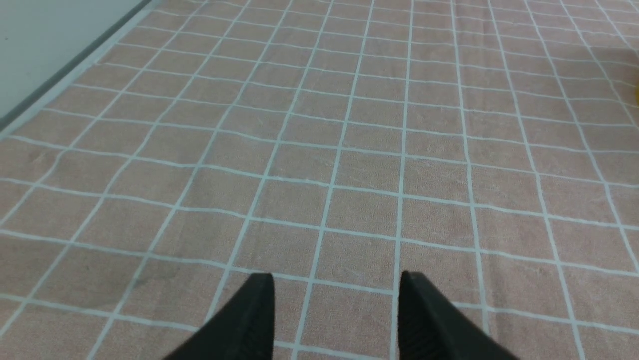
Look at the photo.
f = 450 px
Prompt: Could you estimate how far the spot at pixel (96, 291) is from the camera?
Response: Estimated at 244 mm.

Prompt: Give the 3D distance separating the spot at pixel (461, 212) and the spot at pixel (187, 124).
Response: roughly 218 mm

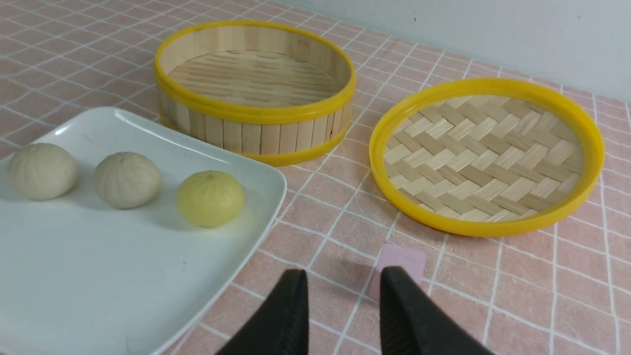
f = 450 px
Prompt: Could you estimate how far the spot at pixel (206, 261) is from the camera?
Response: Estimated at 358 mm.

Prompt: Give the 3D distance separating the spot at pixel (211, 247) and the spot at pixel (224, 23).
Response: roughly 333 mm

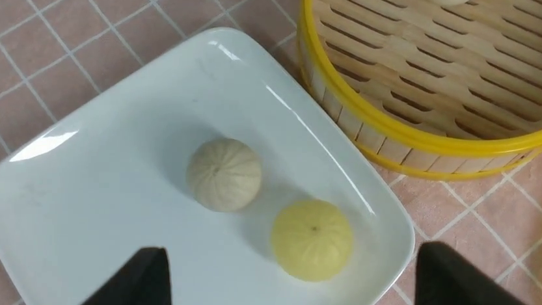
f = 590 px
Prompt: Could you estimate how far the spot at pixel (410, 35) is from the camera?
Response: Estimated at 456 mm.

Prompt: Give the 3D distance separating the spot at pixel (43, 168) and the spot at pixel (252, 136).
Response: roughly 156 mm

